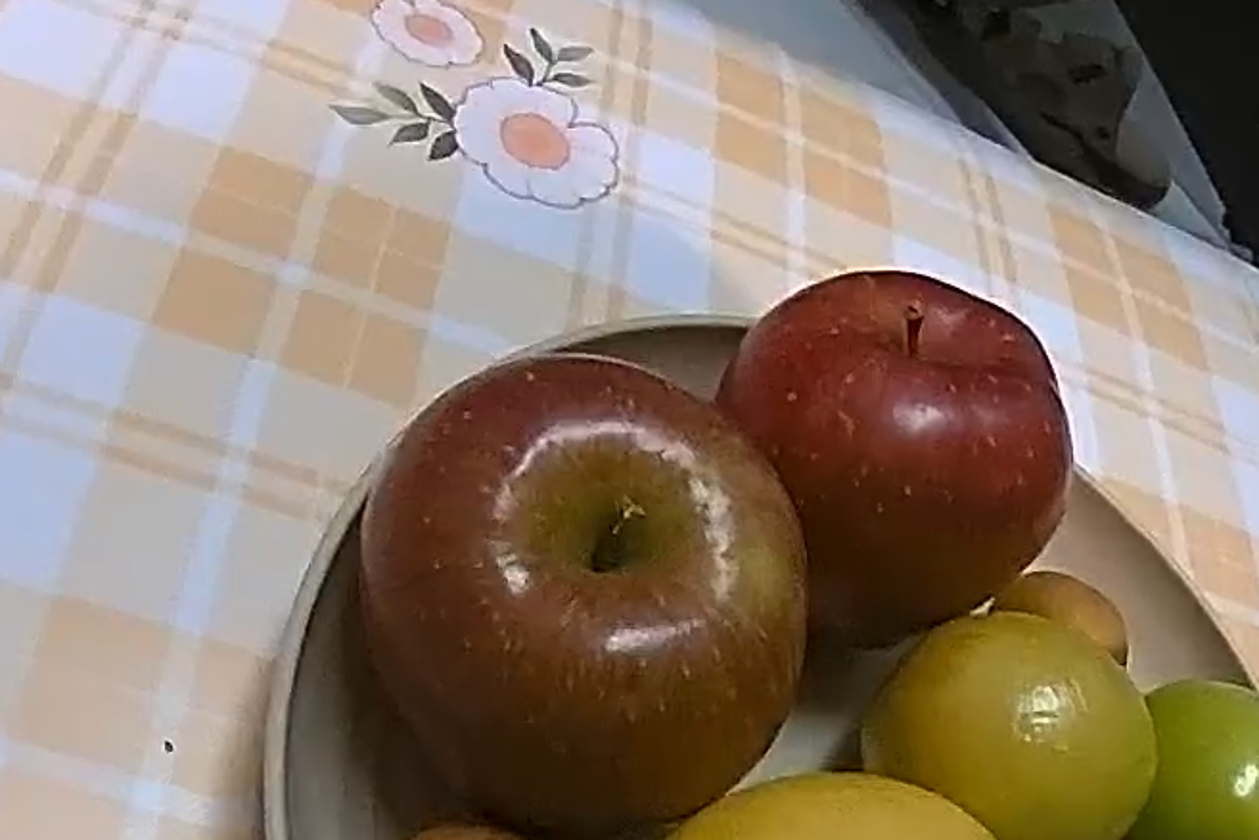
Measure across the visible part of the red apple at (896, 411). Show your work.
True size ~ 5.8 cm
Edge pixels: (839, 276), (978, 602)
Apparent size = sqrt((978 - 839)**2 + (602 - 276)**2) = 354 px
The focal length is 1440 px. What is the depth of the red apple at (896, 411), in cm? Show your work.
Distance = focal length * true size / apparent size = 1440 * 5.8 / 354 = 23.6 cm
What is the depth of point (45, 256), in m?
0.22
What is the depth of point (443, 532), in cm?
17.4
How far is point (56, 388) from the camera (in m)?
0.21
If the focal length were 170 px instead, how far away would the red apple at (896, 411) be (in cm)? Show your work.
Distance = focal length * true size / apparent size = 170 * 5.8 / 354 = 2.8 cm
